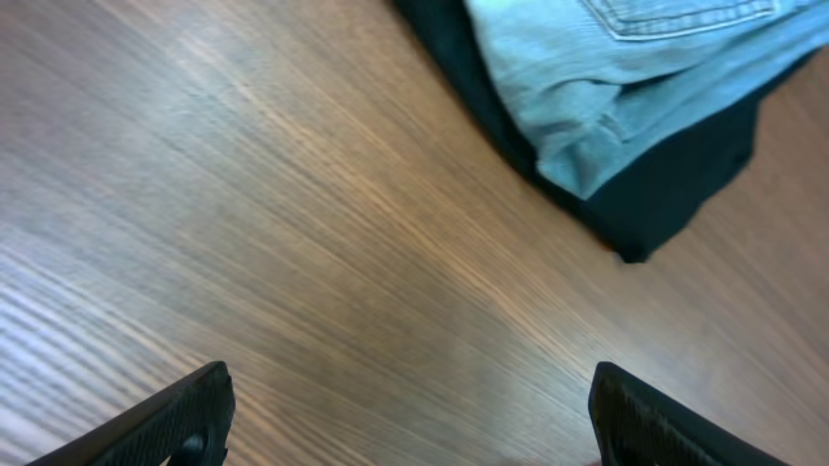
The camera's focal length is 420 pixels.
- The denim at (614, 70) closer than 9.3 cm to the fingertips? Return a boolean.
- false
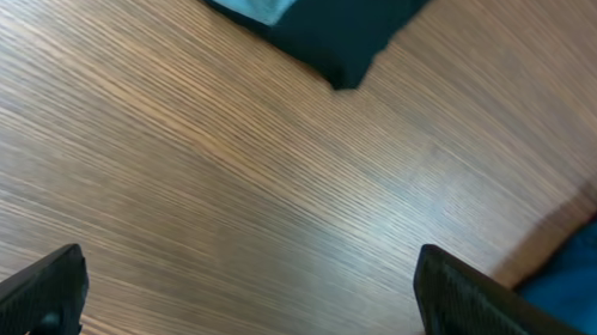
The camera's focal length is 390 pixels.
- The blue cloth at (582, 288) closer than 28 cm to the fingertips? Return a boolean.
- false
